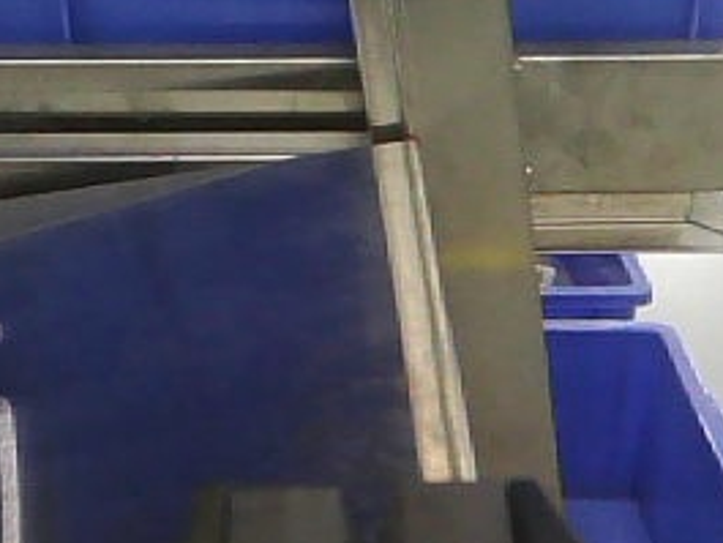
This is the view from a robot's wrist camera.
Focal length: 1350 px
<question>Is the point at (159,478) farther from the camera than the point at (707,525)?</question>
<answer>no</answer>
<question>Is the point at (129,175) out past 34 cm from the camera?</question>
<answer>yes</answer>
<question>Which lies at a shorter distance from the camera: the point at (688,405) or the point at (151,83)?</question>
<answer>The point at (151,83), it seems.</answer>
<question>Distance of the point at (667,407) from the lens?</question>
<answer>Depth: 118.5 cm.</answer>
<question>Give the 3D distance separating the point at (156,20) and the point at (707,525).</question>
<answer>It comes to 66.8 cm.</answer>
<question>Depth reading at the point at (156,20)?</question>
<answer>It's about 60.9 cm away.</answer>
